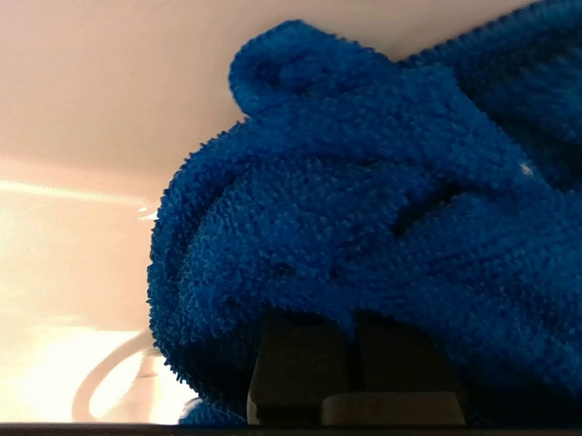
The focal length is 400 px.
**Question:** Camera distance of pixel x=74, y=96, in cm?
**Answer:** The depth is 14.3cm.

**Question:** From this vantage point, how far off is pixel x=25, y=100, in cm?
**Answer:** 14.5cm or so.

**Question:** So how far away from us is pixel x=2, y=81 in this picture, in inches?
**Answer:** The camera is 5.5in from pixel x=2, y=81.

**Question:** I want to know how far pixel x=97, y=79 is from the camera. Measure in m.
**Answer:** 0.138m or so.

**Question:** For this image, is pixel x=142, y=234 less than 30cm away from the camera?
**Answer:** yep

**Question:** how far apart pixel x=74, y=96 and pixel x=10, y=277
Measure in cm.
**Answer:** About 8.7cm, straight-line.

